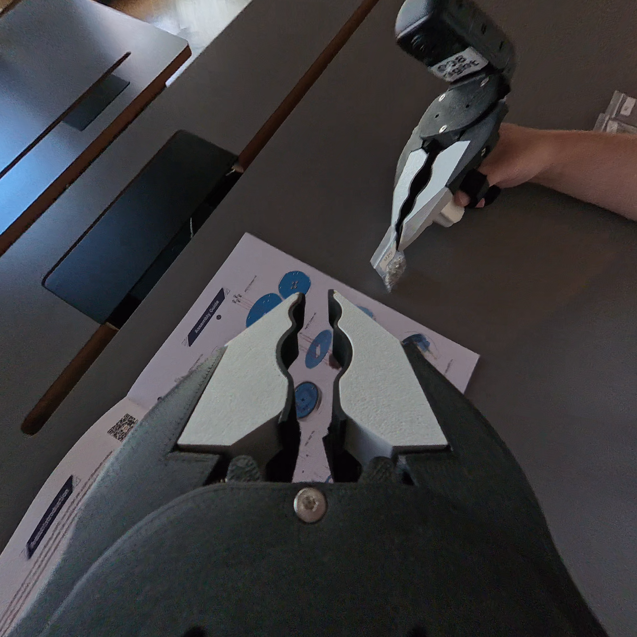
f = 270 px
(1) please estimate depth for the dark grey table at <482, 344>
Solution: The depth is 27.4 centimeters.
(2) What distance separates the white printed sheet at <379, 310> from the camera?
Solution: Somewhere near 28.6 centimeters.
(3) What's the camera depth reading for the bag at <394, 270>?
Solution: The camera is 27.5 centimeters from the bag at <394, 270>.
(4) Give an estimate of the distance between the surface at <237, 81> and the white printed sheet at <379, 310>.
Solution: Estimated: 38.4 centimeters.
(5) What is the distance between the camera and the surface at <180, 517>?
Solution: Estimated at 4.9 centimeters.
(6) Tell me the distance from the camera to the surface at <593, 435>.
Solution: I'd say 24.9 centimeters.
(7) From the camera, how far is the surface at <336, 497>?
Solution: That's 5.1 centimeters.
